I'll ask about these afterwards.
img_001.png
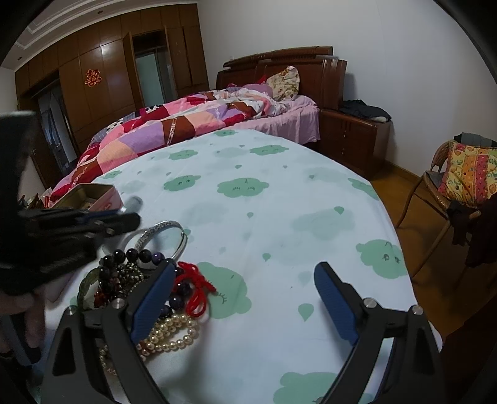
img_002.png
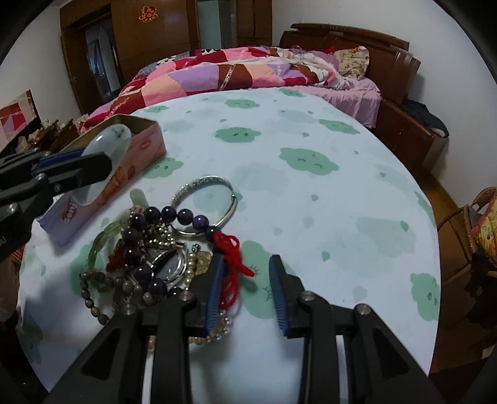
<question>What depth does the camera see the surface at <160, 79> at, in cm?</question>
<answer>73 centimetres.</answer>
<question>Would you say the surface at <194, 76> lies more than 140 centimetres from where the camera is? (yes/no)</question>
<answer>No.</answer>
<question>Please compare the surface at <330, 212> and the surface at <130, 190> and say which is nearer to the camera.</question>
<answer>The surface at <330, 212>.</answer>
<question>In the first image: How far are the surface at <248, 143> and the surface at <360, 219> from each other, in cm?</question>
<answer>28 centimetres.</answer>
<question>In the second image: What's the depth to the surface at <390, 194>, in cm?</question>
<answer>17 centimetres.</answer>
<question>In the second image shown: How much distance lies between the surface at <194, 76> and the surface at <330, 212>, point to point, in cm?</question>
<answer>95 centimetres.</answer>
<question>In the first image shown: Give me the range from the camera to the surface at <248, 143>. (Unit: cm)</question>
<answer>38 centimetres.</answer>
